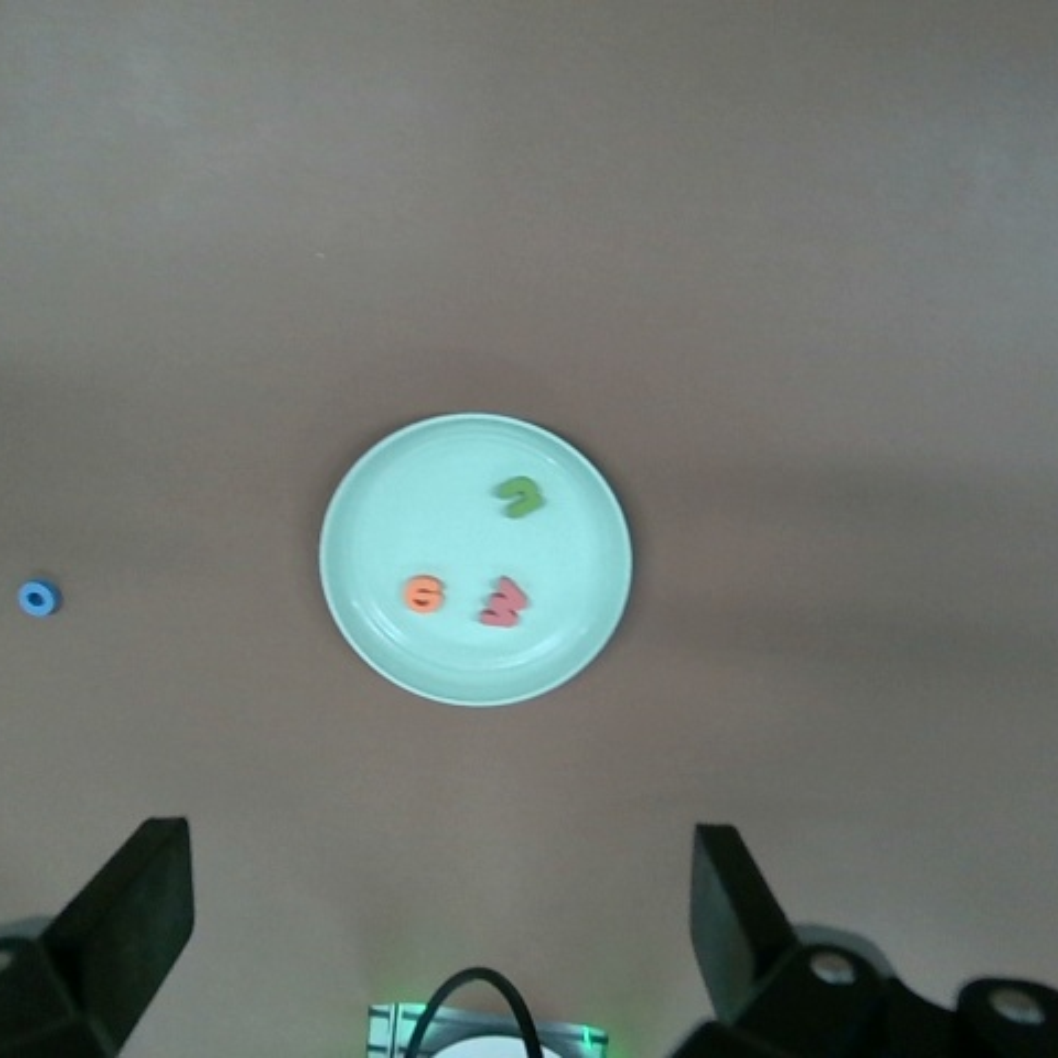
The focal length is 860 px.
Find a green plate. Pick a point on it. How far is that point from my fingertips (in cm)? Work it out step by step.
Where the fingertips would meet: at (449, 843), depth ≈ 16.4 cm
Green plate: at (457, 660), depth ≈ 58.6 cm
Forward = object depth - fingertip depth = 58.6 - 16.4 = 42.2 cm
Right of the fingertips ≈ -2.2 cm
Down from the fingertips ≈ 2.8 cm
Straight-line distance = sqrt(forward^2 + right^2 + down^2) = sqrt(42.2^2 + (-2.2)^2 + 2.8^2) = 42.3 cm
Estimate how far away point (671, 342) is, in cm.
52.2
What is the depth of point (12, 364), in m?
0.547
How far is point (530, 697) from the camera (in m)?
0.573
